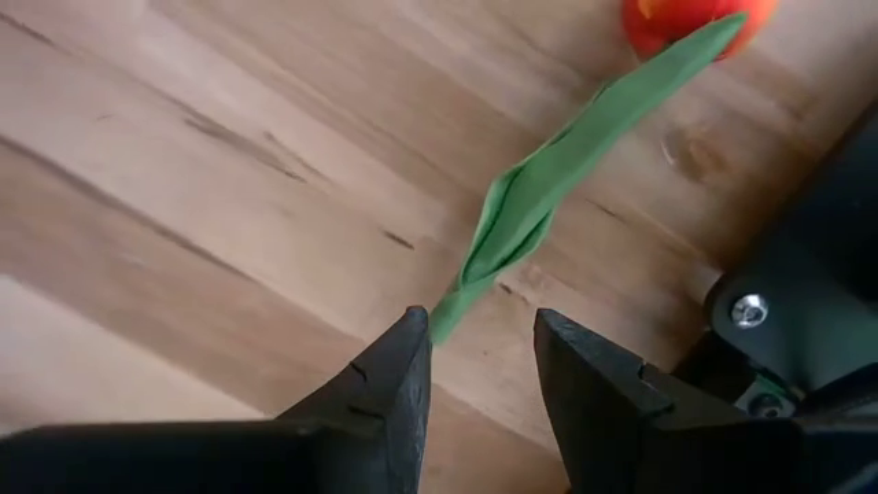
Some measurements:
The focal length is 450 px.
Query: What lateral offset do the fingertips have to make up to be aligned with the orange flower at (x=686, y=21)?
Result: 4.5cm right
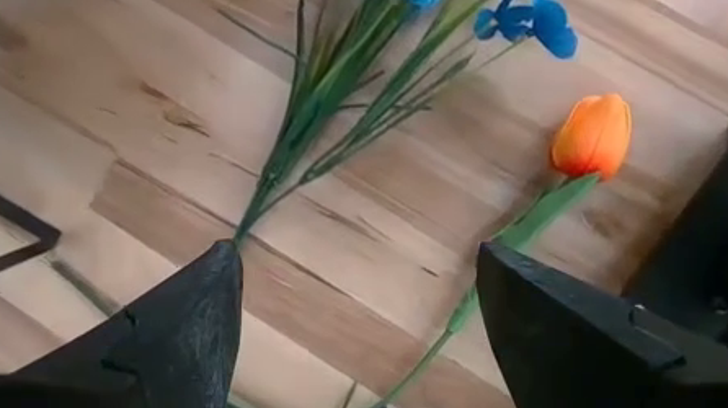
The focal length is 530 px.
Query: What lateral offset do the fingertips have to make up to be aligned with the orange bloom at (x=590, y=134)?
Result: 11.8cm right
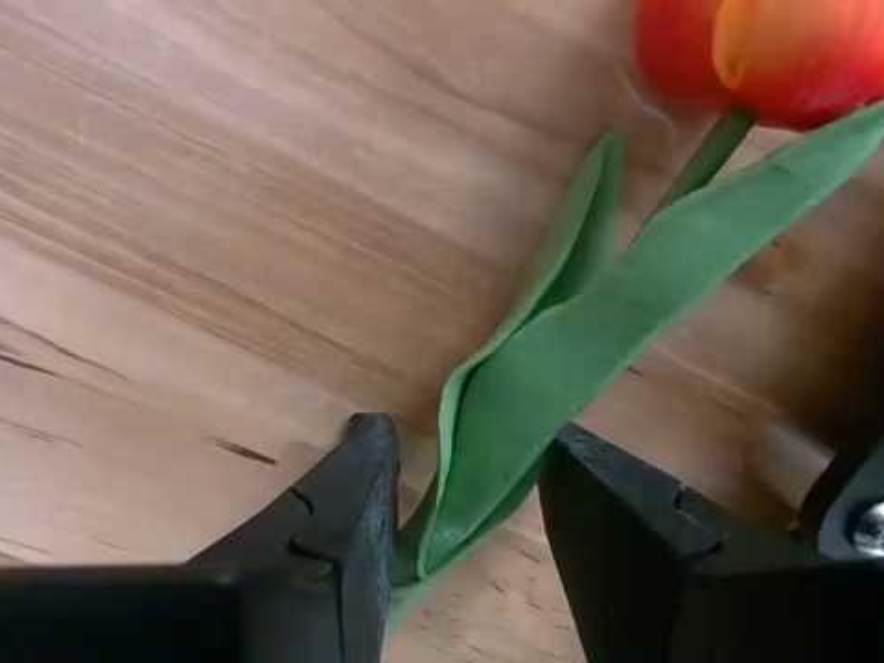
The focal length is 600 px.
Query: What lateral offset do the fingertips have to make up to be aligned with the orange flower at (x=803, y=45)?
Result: 3.5cm right
